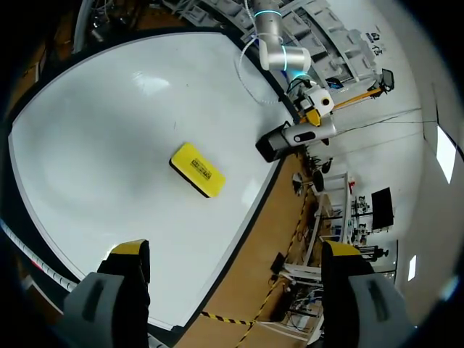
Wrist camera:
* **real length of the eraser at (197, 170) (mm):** 112
